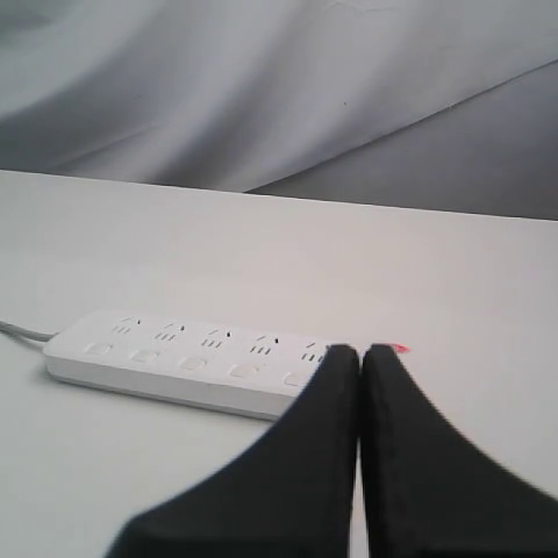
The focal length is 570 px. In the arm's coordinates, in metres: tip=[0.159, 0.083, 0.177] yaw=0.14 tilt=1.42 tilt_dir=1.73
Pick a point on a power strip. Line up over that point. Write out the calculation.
Power strip: pixel (178, 362)
Going straight down, the gripper lands: below the picture
Offset right in the picture ≈ -0.141 m
Offset up in the picture ≈ 0.243 m
Picture right, in the arm's axes = (cos(yaw), sin(yaw)) = (cos(0.14), sin(0.14)) = (0.990, 0.140)
Picture up, in the arm's axes = (-sin(yaw), cos(yaw)) = (-0.140, 0.990)
Move = offset right * picture right + offset up * picture up = -0.141 * (0.990, 0.140) + 0.243 * (-0.140, 0.990) = (-0.174, 0.221) m
Goal = tip + move = (0.159, 0.083) + (-0.174, 0.221) = (-0.015, 0.304) m
Length of the move = sqrt((-0.174)^2 + 0.221^2) = 0.281 m
Lined up before moving (within 0.02 m)? 0.281 >= 0.02, so no
